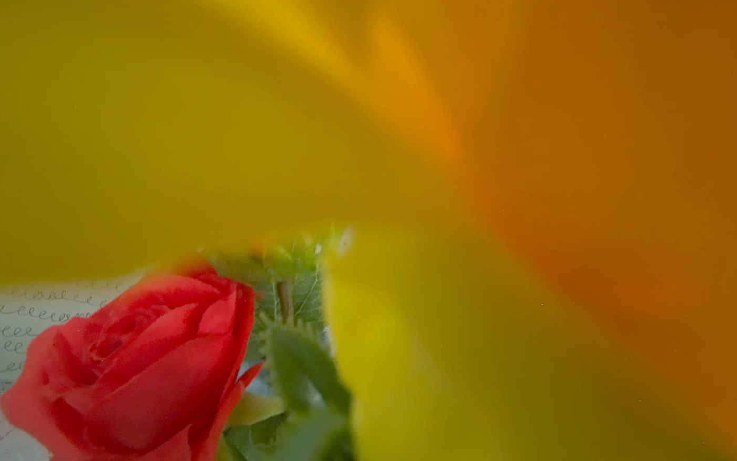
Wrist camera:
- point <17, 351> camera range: 49.0 centimeters
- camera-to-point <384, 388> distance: 7.6 centimeters
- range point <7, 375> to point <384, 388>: 68.5 centimeters
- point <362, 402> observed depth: 7.8 centimeters
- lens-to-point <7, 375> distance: 49.6 centimeters
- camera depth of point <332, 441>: 7.7 centimeters
